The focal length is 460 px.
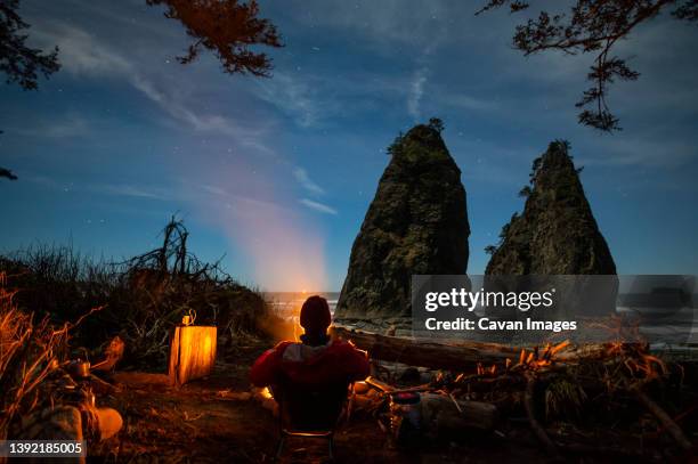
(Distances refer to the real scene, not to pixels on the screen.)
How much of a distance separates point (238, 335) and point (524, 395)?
29.4 feet

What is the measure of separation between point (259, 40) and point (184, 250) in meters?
5.21

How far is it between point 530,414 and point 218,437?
3.80 m

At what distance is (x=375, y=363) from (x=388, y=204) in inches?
1725

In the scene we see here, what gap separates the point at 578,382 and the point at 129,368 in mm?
7675

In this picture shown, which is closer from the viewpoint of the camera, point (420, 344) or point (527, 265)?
point (420, 344)

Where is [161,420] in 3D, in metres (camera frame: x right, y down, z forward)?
(-2.20, 2.20, 5.39)

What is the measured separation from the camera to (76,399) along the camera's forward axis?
13.3 feet

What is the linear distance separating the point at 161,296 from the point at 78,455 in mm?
7699

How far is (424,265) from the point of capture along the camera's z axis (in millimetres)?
48875

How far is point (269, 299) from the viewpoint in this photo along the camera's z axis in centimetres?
1819

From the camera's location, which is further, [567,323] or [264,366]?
[567,323]

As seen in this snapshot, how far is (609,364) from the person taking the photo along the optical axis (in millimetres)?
6480

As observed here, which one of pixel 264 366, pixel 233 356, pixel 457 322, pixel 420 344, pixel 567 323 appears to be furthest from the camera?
pixel 457 322

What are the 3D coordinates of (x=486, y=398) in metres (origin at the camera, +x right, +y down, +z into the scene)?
(1.99, 2.41, 6.67)

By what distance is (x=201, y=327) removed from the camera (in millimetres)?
7828

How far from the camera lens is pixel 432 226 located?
166 ft

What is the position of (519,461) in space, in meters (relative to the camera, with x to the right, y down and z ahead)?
(1.79, 2.41, 4.84)

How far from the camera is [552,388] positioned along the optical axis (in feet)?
21.0

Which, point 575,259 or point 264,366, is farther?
point 575,259

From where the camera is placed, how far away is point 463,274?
52844 millimetres

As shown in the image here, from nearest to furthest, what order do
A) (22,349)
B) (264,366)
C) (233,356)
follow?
1. (22,349)
2. (264,366)
3. (233,356)

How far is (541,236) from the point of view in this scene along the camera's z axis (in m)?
50.5
